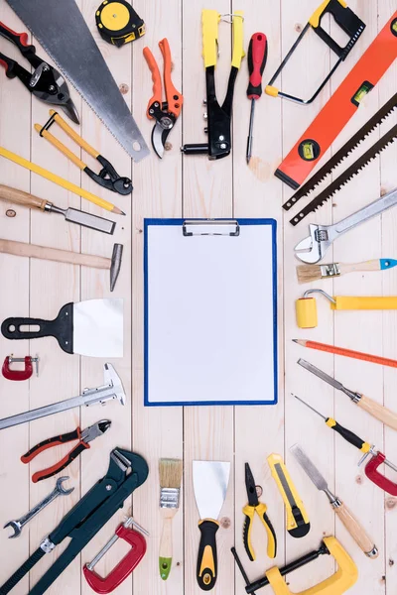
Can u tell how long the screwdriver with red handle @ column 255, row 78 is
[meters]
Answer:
The overall length of the screwdriver with red handle @ column 255, row 78 works out to 0.224 m.
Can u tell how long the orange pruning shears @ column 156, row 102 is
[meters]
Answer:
The overall length of the orange pruning shears @ column 156, row 102 works out to 0.200 m.
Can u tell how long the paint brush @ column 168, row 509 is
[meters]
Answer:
The overall length of the paint brush @ column 168, row 509 works out to 0.207 m.
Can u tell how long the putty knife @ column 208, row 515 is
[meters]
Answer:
The overall length of the putty knife @ column 208, row 515 works out to 0.223 m.
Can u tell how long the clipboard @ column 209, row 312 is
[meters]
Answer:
The overall length of the clipboard @ column 209, row 312 works out to 0.319 m.
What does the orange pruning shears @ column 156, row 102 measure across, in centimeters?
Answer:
The breadth of the orange pruning shears @ column 156, row 102 is about 5.6 cm.
